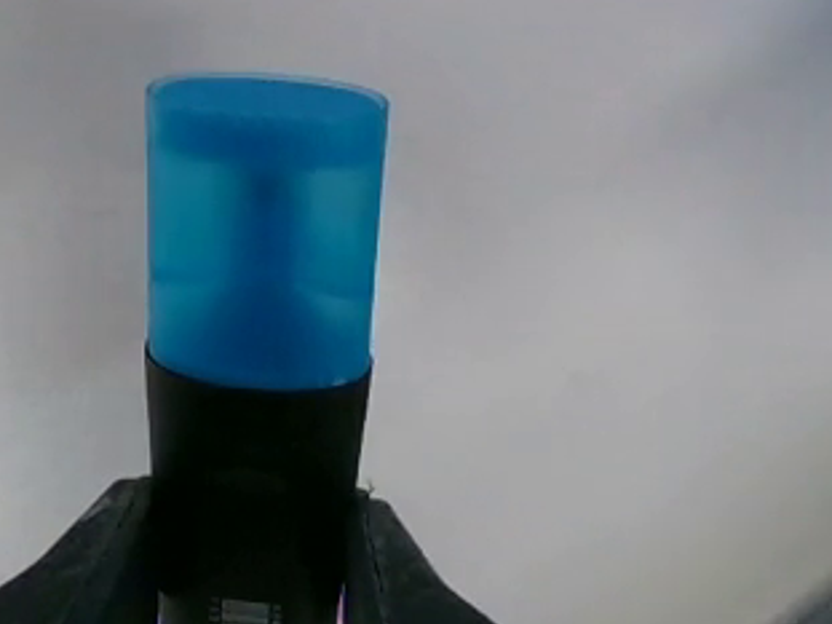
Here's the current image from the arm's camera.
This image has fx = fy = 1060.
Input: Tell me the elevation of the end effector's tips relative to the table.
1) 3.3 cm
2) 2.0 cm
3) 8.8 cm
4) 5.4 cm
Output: 3)
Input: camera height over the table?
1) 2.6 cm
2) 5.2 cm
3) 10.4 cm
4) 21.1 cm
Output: 4)
